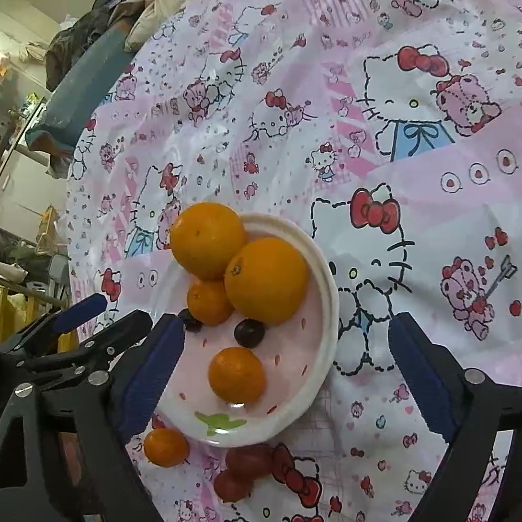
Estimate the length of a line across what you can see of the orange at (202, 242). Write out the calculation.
Actual size ≈ 6.1 cm
Edges: (185, 269), (227, 207)
Size in the image = sqrt((227 - 185)^2 + (269 - 207)^2) = 75 px
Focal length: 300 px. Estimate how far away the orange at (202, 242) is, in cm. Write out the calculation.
Depth = focal length * actual size / size in the image = 300 * 6.1 / 75 = 24.4 cm
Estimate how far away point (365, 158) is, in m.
0.224
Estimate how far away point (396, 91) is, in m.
0.228
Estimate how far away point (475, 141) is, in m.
0.172
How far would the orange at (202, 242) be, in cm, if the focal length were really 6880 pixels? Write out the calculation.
Depth = focal length * actual size / size in the image = 6880 * 6.1 / 75 = 559.6 cm
